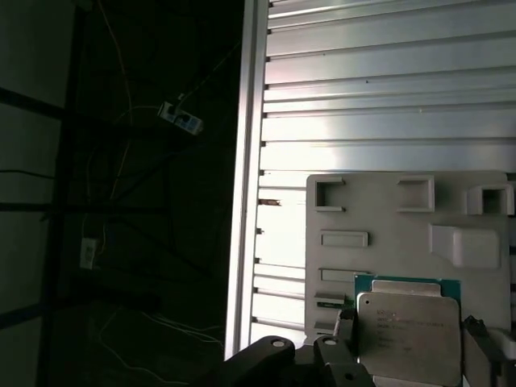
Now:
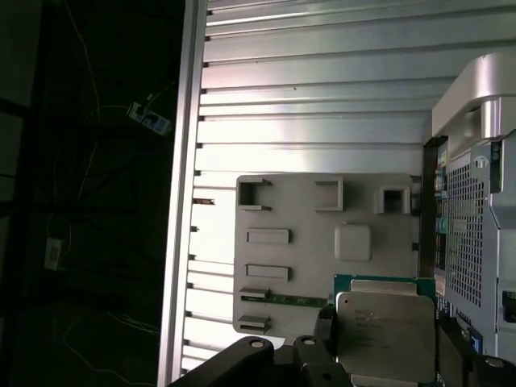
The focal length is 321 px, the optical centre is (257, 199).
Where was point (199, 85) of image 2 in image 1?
[262, 80]
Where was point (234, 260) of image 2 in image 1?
[305, 263]
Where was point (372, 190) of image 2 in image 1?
[461, 189]
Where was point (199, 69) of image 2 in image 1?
[262, 64]
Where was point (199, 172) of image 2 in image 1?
[263, 172]
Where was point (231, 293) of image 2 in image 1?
[302, 298]
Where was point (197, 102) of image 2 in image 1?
[261, 99]
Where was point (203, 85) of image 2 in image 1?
[266, 81]
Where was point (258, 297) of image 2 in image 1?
[335, 303]
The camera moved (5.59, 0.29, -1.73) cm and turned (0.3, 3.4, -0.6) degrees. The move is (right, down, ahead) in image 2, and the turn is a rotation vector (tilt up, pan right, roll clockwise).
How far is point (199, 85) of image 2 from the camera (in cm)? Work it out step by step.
Match in image 1: (262, 80)
Lens distortion: small
With the camera's turn undone = (262, 80) rotated by (-0.3, -3.4, 0.6) degrees = (244, 82)
Disparity in x = 244 - 199 = 45 px
Pixels from centre = 244 - 257 = -13 px
Depth = (focal length * move right - pixels from centre * move ahead) / disparity = (321 * 5.59 - (-13) * (-1.73)) / 45 = (1794.39 - 22.49) / 45 = 1771.9 / 45 = 39.4 cm
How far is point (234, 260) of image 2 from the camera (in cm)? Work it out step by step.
Match in image 1: (305, 263)
Lens distortion: small
With the camera's turn undone = (305, 263) rotated by (-0.3, -3.4, 0.6) degrees = (285, 265)
Disparity in x = 285 - 234 = 51 px
Pixels from centre = 285 - 257 = 28 px
Depth = (focal length * move right - pixels from centre * move ahead) / disparity = (321 * 5.59 - 28 * (-1.73)) / 51 = (1794.39 - (-48.44)) / 51 = 1842.83 / 51 = 36.1 cm
